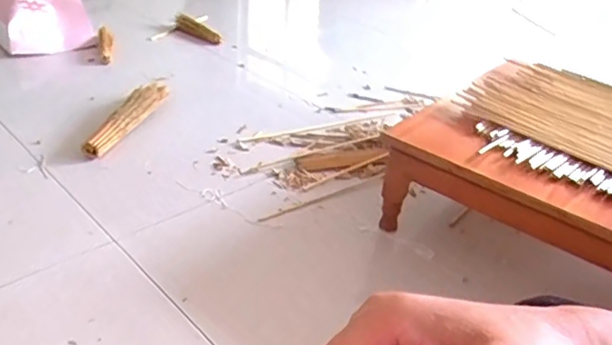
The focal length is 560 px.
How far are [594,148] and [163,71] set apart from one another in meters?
1.34

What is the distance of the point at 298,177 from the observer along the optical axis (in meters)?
1.39

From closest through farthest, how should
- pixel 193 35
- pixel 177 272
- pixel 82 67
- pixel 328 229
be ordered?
pixel 177 272, pixel 328 229, pixel 82 67, pixel 193 35

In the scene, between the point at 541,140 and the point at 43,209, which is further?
the point at 43,209

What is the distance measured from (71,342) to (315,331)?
0.41 meters

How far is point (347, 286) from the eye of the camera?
1.10 metres

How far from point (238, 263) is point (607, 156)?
2.458 ft

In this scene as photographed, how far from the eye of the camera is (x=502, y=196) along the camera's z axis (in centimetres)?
100.5

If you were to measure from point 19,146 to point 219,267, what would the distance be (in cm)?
67.2

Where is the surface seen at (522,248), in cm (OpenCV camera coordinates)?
(44.1, 15.5, 113.8)

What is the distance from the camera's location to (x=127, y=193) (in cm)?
128.3

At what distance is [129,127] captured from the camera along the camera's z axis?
1.49 m

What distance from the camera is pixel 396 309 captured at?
0.712 ft

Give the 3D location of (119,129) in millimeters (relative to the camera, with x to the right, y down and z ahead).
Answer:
(-485, -113, 1464)

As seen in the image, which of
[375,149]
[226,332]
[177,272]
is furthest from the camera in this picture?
[375,149]

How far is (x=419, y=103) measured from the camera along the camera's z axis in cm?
177.7

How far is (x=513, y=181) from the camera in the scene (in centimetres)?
99.6

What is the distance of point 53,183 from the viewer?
4.231 ft

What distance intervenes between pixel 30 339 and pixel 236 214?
0.48 metres

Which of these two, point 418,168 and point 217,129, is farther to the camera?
point 217,129

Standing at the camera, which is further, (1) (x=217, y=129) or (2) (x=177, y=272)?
(1) (x=217, y=129)

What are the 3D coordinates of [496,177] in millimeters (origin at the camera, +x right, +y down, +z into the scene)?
(342, 10, 1004)

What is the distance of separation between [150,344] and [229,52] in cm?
138.6
